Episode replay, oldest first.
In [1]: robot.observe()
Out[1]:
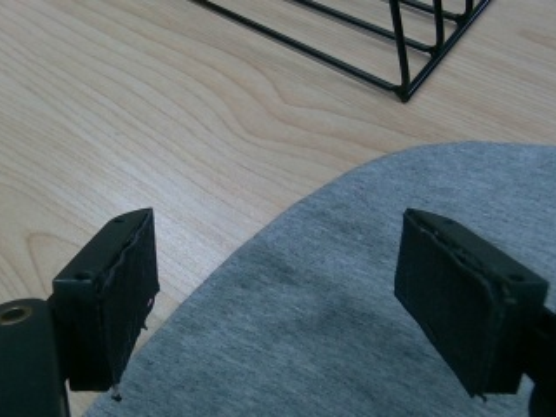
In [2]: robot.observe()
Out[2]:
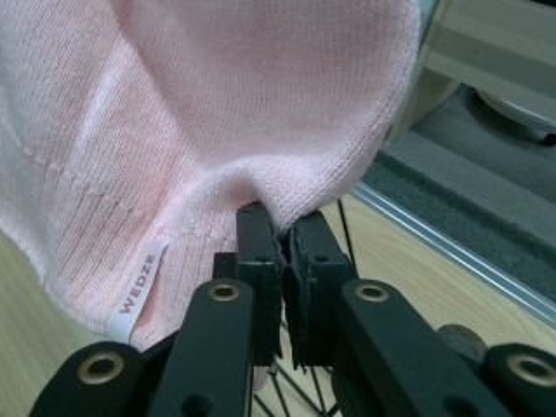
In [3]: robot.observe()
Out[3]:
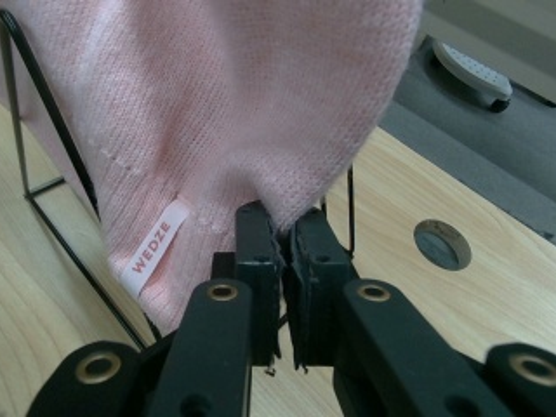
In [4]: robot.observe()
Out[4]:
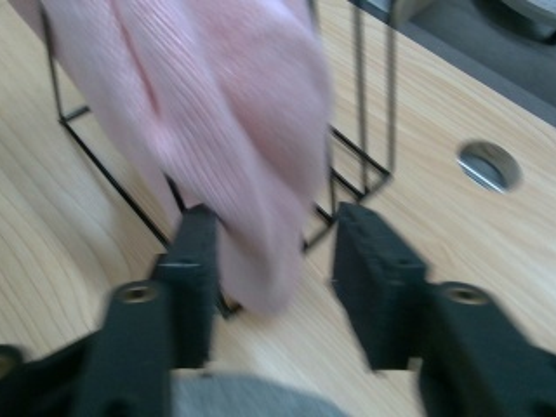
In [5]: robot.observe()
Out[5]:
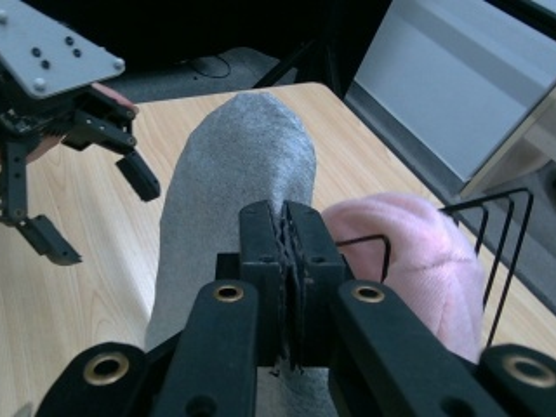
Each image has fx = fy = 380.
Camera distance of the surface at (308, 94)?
66.5 cm
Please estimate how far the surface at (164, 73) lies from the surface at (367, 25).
84.7 cm
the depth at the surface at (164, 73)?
160.4 cm
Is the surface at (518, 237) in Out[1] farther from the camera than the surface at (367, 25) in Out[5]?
No
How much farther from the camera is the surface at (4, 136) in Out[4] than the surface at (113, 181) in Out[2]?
11.5 cm
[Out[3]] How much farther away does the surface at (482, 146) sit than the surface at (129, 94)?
131.6 cm
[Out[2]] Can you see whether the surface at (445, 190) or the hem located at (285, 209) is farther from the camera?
The surface at (445, 190)
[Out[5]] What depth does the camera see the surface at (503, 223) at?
151.4 cm
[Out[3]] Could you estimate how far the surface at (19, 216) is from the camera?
25.1 cm
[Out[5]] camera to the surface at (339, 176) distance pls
54.5 cm
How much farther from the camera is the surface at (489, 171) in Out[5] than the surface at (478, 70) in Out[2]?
25.5 cm
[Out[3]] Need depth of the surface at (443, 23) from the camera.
117.1 cm
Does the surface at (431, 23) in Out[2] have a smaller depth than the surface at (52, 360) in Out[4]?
No
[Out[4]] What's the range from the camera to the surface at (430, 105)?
33.6 cm
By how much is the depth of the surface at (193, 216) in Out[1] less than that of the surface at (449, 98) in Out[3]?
146.1 cm
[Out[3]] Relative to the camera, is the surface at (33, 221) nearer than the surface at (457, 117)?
Yes
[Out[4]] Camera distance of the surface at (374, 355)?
8.1 cm
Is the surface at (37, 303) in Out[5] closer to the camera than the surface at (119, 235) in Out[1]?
No
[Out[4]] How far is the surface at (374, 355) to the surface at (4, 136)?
28.7 cm
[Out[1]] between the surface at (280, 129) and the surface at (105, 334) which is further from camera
The surface at (280, 129)
